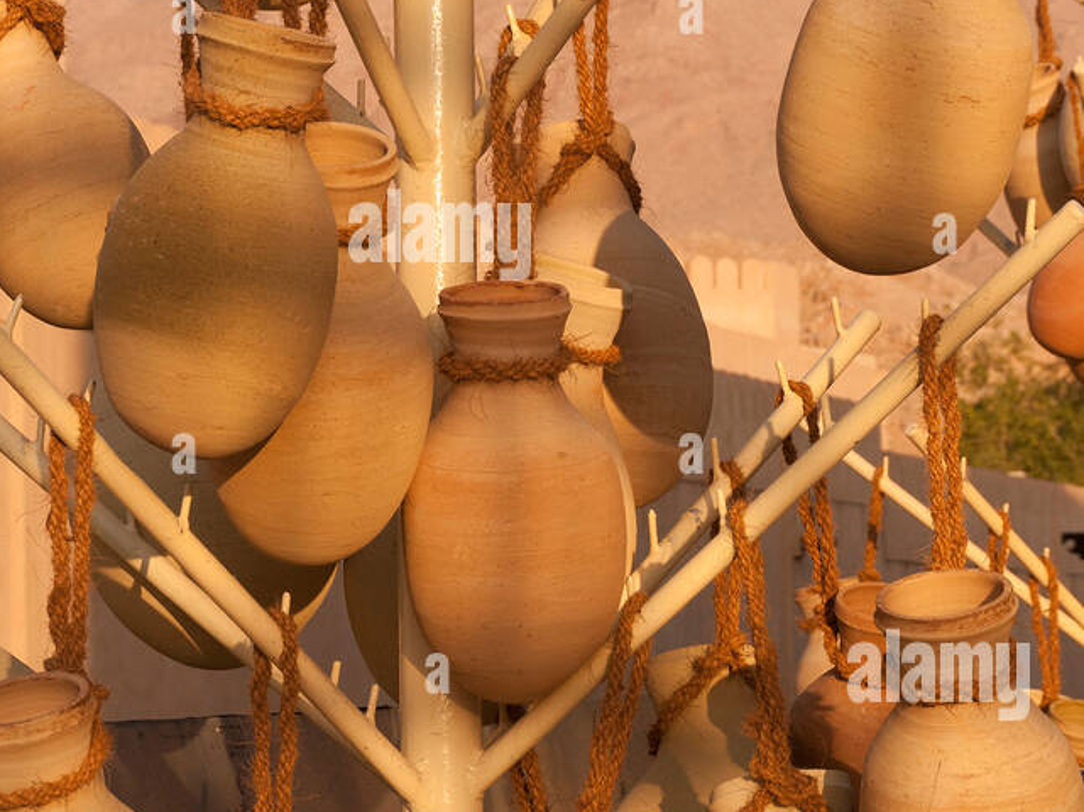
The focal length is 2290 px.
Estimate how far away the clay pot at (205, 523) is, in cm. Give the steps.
Edges: (89, 391), (331, 584)
True size ≈ 30.7 cm
Size in the image = √((331 − 89)² + (584 − 391)²) = 310 px
Depth = focal length × true size / size in the image = 2290 × 30.7 / 310 = 226.8 cm
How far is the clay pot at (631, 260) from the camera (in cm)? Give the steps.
Edges: (556, 123), (648, 509)
True size ≈ 40.9 cm
Size in the image = √((648 − 556)² + (509 − 123)²) = 397 px
Depth = focal length × true size / size in the image = 2290 × 40.9 / 397 = 235.9 cm
